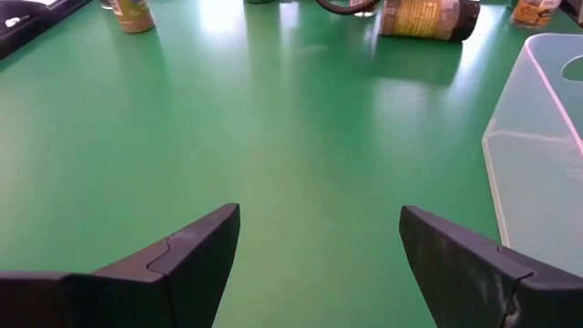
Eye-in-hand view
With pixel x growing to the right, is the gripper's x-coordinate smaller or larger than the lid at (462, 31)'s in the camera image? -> smaller
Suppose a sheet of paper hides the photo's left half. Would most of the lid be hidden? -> no
